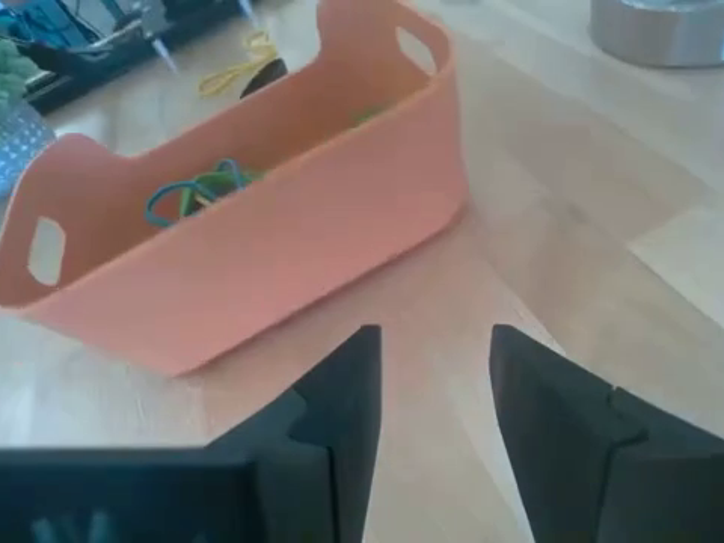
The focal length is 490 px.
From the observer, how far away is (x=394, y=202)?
0.679 feet

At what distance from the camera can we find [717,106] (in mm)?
226

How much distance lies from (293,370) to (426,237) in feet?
0.286

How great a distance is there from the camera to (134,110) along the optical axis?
1.652ft

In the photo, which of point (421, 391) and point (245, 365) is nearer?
point (421, 391)

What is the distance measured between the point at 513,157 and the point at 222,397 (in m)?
0.187

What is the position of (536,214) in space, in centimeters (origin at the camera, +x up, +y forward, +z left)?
(2.6, 22.3, -8.2)

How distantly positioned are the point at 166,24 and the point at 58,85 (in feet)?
0.455

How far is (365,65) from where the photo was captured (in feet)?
0.945

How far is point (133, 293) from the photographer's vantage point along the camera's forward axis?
18.7 centimetres

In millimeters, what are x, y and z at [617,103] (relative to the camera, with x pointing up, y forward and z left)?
(91, 253, -138)

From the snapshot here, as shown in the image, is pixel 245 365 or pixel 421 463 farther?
pixel 245 365

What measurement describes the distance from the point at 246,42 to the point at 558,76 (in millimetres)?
355

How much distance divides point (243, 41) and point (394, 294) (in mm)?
422

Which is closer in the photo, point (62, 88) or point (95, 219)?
point (95, 219)

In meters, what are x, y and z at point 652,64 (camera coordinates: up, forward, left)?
(0.113, 0.255, -0.159)

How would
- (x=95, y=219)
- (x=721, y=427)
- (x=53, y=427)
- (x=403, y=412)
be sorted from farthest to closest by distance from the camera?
(x=95, y=219) > (x=53, y=427) > (x=403, y=412) > (x=721, y=427)

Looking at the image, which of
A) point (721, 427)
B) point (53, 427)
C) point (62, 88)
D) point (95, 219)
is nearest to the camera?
point (721, 427)

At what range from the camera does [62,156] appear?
0.886 ft

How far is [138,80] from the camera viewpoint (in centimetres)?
56.2

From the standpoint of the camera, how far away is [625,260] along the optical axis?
191 millimetres

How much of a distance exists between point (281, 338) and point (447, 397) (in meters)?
0.088

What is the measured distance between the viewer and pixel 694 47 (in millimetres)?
236
